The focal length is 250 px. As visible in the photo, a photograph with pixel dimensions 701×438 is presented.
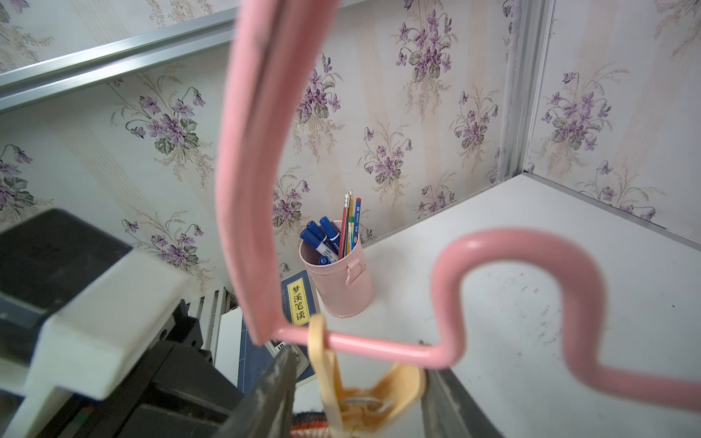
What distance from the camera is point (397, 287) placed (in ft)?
1.371

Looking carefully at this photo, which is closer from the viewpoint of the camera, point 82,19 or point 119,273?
point 119,273

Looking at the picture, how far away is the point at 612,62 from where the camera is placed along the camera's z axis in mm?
400

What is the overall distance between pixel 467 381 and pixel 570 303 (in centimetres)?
29.0

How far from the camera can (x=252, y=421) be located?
2.41 inches

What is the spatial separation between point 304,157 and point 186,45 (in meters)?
0.218

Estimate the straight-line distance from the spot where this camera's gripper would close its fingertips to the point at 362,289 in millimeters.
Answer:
290

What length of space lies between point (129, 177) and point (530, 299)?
62.6 centimetres

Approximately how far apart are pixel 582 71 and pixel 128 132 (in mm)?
757

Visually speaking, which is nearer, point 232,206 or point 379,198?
point 232,206

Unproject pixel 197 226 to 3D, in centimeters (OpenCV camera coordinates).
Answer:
(-28.6, 1.5, 45.1)

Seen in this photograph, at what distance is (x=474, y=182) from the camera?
0.633m

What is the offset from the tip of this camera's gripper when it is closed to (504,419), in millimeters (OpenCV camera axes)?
(159, 148, 163)

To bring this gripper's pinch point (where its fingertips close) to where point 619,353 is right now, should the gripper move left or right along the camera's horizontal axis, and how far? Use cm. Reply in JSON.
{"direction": "right", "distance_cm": 30.2}

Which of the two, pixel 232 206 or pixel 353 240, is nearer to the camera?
pixel 232 206

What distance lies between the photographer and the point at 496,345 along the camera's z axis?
0.315m

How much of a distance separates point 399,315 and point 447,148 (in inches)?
14.55

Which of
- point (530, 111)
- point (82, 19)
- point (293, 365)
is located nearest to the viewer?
point (293, 365)

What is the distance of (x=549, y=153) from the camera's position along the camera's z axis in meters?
0.543

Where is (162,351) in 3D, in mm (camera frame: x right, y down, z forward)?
(-94, 62, 122)

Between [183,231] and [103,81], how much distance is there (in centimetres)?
23.0

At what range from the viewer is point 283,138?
2.28 inches

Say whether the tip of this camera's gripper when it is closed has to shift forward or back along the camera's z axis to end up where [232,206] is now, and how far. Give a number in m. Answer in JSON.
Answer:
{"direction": "back", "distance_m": 0.033}

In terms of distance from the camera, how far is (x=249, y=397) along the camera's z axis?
0.225 feet

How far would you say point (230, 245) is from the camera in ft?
0.224

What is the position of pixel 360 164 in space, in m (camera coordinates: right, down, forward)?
(0.015, -0.102, 0.507)

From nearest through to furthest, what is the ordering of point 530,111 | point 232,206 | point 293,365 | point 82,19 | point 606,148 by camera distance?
1. point 232,206
2. point 293,365
3. point 82,19
4. point 606,148
5. point 530,111
